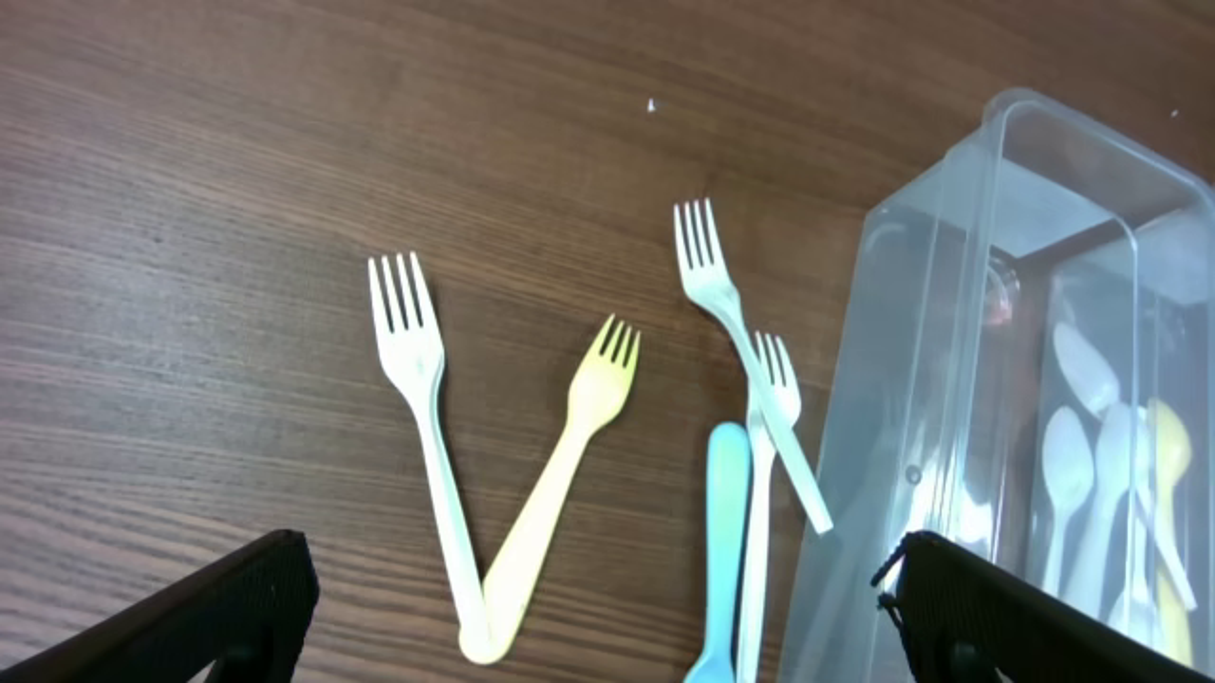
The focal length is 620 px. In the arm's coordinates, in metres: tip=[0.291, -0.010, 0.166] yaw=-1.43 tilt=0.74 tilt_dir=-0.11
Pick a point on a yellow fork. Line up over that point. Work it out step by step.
Yellow fork: at (600, 382)
Going straight down, the gripper lands at: (516, 522)
Gap right in the image ~ 0.035 m
Gap up in the image ~ 0.061 m
Image right, in the arm's axes = (cos(yaw), sin(yaw)) = (cos(-1.43), sin(-1.43)) = (0.140, -0.990)
Image up, in the arm's axes = (-sin(yaw), cos(yaw)) = (0.990, 0.140)
Move = gap right * image right + gap up * image up = 0.035 * (0.140, -0.990) + 0.061 * (0.990, 0.140) = (0.065, -0.026) m
Target = tip + move = (0.291, -0.010) + (0.065, -0.026) = (0.356, -0.036) m
Distance to move = sqrt(0.065**2 + (-0.026)**2) = 0.070 m
Lined up to begin with (within 0.02 m)? 0.070 >= 0.02, so no
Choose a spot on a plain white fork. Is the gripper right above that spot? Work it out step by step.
Plain white fork: at (769, 348)
Going straight down, the gripper lands at: (516, 522)
Gap right in the image ~ 0.124 m
Gap up in the image ~ 0.085 m
Image right, in the arm's axes = (cos(yaw), sin(yaw)) = (cos(-1.43), sin(-1.43)) = (0.140, -0.990)
Image up, in the arm's axes = (-sin(yaw), cos(yaw)) = (0.990, 0.140)
Move = gap right * image right + gap up * image up = 0.124 * (0.140, -0.990) + 0.085 * (0.990, 0.140) = (0.102, -0.111) m
Target = tip + move = (0.291, -0.010) + (0.102, -0.111) = (0.393, -0.121) m
Distance to move = sqrt(0.102**2 + (-0.111)**2) = 0.151 m
Lined up (within 0.02 m)? 0.151 >= 0.02, so no
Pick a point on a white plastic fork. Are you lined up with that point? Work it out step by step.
White plastic fork: at (710, 291)
Going straight down, the gripper lands at: (516, 522)
Gap right in the image ~ 0.093 m
Gap up in the image ~ 0.112 m
Image right, in the arm's axes = (cos(yaw), sin(yaw)) = (cos(-1.43), sin(-1.43)) = (0.140, -0.990)
Image up, in the arm's axes = (-sin(yaw), cos(yaw)) = (0.990, 0.140)
Move = gap right * image right + gap up * image up = 0.093 * (0.140, -0.990) + 0.112 * (0.990, 0.140) = (0.124, -0.076) m
Target = tip + move = (0.291, -0.010) + (0.124, -0.076) = (0.415, -0.086) m
Distance to move = sqrt(0.124**2 + (-0.076)**2) = 0.145 m
Lined up (within 0.02 m)? 0.145 >= 0.02, so no
